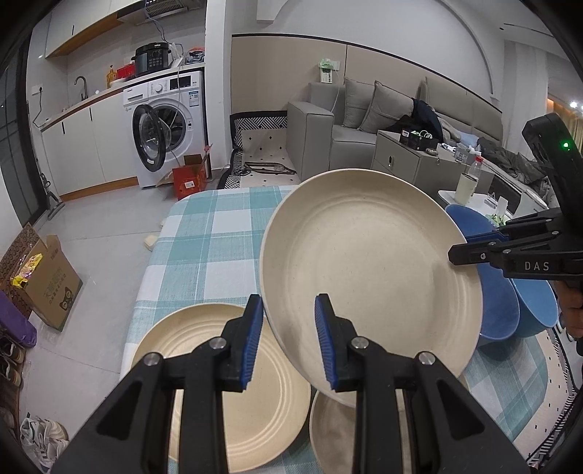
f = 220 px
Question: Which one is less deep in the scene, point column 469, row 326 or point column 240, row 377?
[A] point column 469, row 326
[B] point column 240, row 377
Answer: B

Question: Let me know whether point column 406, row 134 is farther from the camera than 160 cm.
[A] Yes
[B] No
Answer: B

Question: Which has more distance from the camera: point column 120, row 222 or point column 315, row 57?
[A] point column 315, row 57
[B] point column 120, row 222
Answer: A

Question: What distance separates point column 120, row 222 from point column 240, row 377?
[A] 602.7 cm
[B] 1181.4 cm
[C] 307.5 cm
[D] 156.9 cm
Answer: D

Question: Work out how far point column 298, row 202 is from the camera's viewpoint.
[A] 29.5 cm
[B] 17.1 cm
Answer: B

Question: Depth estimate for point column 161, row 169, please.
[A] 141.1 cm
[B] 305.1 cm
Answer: A

